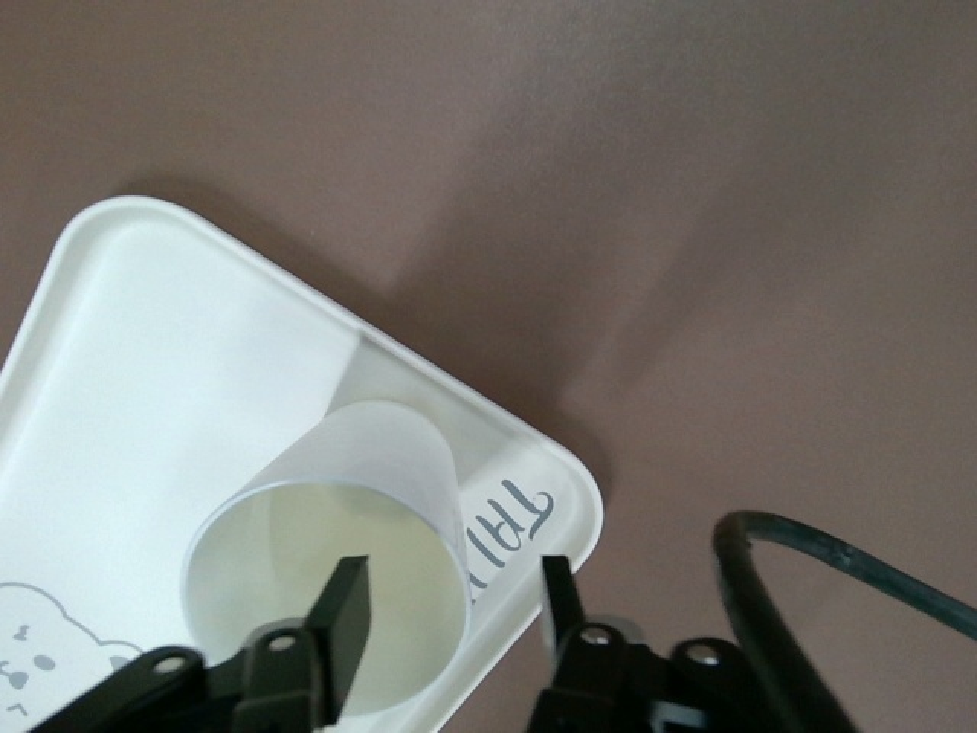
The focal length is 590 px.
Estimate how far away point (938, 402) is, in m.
0.23
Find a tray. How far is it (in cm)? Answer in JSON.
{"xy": [171, 359], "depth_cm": 22.1}
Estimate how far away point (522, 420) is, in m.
0.23
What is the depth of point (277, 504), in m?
0.20
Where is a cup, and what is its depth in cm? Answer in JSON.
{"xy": [364, 484], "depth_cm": 14.3}
